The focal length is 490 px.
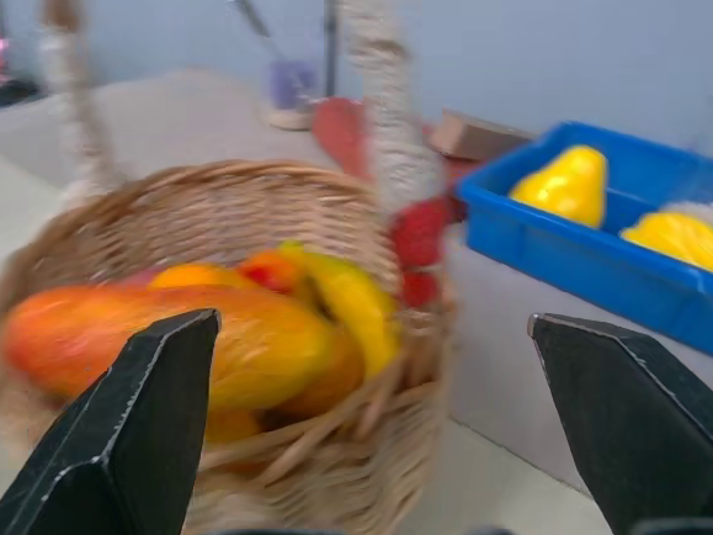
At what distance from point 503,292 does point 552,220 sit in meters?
0.063

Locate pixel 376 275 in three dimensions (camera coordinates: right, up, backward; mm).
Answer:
(11, -5, -276)

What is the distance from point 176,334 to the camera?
79mm

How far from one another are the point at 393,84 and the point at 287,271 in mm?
162

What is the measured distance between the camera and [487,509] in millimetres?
224

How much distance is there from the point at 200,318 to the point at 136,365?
2.2 cm

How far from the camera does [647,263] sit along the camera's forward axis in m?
0.312

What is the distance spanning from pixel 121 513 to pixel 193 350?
1.22 inches

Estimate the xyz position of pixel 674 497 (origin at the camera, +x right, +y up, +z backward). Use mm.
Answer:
(42, -30, -65)

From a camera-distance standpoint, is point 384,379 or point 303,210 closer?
point 384,379

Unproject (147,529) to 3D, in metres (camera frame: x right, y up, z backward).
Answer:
(-0.028, -0.035, -0.063)

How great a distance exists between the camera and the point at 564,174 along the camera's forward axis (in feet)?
1.267

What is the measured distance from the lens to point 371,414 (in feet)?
0.458

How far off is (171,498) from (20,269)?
0.572ft

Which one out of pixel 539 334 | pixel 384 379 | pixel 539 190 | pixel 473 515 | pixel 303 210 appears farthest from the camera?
pixel 539 190

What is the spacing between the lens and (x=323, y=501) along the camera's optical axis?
5.70 inches

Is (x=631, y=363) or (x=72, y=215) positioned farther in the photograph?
(x=72, y=215)

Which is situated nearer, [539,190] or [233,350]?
[233,350]

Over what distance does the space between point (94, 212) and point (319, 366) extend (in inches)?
5.62

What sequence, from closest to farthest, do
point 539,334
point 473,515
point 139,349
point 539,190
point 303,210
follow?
point 139,349 → point 539,334 → point 473,515 → point 303,210 → point 539,190

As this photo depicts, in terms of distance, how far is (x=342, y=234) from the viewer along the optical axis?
0.951 ft

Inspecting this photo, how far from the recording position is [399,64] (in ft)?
0.400

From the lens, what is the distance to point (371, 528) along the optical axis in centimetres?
17.5
